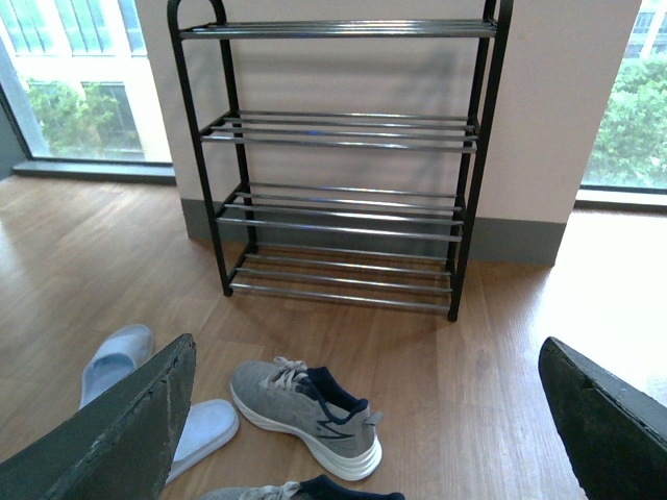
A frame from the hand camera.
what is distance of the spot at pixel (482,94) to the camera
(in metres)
~0.775 m
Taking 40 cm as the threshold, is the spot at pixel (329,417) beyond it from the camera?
yep
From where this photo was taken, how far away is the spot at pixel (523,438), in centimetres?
~64.3 cm
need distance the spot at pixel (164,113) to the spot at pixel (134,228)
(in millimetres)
~388 mm
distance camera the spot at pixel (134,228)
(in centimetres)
~121.2 cm
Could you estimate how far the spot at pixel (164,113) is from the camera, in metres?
~0.989 m
